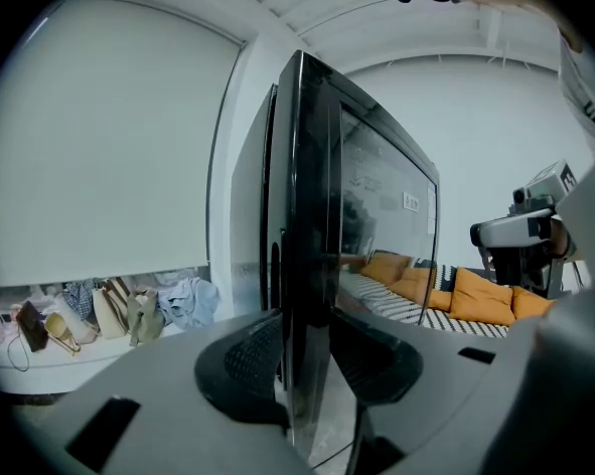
Please report the distance between the lens and the fridge door at column 314, row 175.
9.0cm

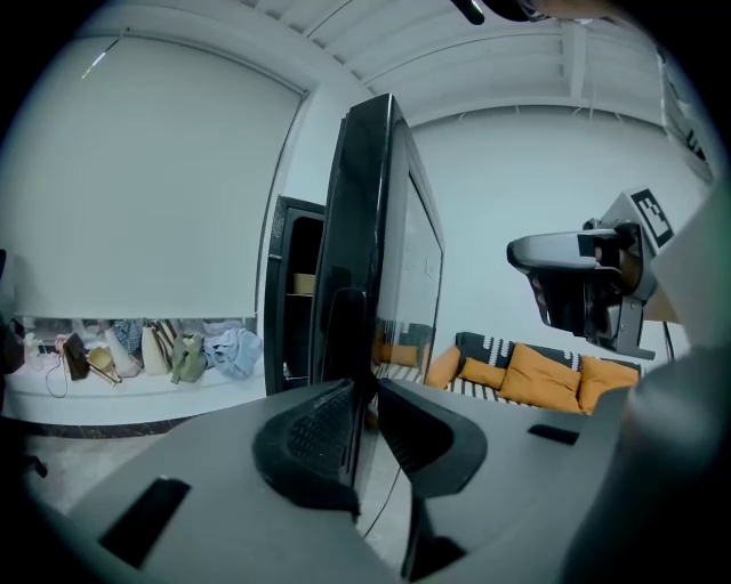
Please report the distance between the lens and pixel column 274, row 290.
26.6cm

